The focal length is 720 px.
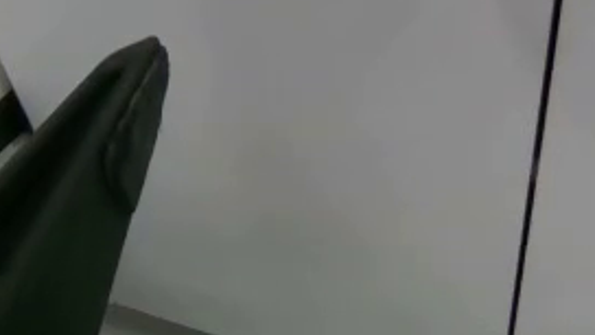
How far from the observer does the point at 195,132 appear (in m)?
0.514

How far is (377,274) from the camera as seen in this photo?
550 mm

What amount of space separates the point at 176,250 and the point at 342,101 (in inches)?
10.95

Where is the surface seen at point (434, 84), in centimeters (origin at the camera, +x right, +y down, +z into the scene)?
(7.6, -4.5, 38.8)

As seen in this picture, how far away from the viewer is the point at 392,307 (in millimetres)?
575

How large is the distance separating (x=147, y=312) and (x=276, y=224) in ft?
0.895

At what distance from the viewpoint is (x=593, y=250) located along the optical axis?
43.3 centimetres

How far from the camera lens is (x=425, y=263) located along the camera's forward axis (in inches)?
20.21

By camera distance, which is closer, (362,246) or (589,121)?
(589,121)

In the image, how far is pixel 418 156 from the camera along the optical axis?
0.436 metres

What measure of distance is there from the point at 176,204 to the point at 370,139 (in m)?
0.211

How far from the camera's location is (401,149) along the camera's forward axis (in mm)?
438

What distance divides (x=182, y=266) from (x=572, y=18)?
440 millimetres

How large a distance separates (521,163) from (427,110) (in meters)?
0.063

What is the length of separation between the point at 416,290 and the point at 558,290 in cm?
11.0

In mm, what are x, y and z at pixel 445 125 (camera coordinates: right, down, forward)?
(86, -23, 407)

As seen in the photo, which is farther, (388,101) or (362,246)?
(362,246)

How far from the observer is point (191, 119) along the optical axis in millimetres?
504

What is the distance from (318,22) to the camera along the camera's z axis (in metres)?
0.391

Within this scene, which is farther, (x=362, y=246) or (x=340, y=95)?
(x=362, y=246)

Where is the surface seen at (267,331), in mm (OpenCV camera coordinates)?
(-23, 150, 691)
